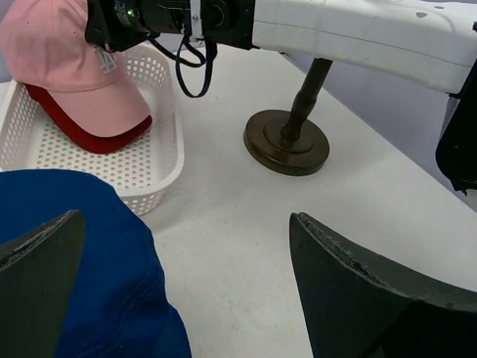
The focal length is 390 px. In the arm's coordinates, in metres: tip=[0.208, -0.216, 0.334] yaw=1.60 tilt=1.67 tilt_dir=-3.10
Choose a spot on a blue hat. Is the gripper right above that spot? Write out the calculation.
Blue hat: at (123, 350)
Where the gripper would land: (154, 342)
Offset right in the picture: about -0.018 m
Offset up in the picture: about -0.011 m
Picture right, in the arm's axes = (cos(yaw), sin(yaw)) = (cos(1.60), sin(1.60)) = (-0.029, 1.000)
Picture up, in the arm's axes = (-sin(yaw), cos(yaw)) = (-1.000, -0.029)
Move = offset right * picture right + offset up * picture up = -0.018 * (-0.029, 1.000) + (-0.011) * (-1.000, -0.029) = (0.012, -0.018) m
New position = tip + move = (0.208, -0.216) + (0.012, -0.018) = (0.220, -0.234) m
Length of the move = sqrt(0.012^2 + (-0.018)^2) = 0.022 m
Lined up (within 0.02 m)? 0.022 >= 0.02, so no
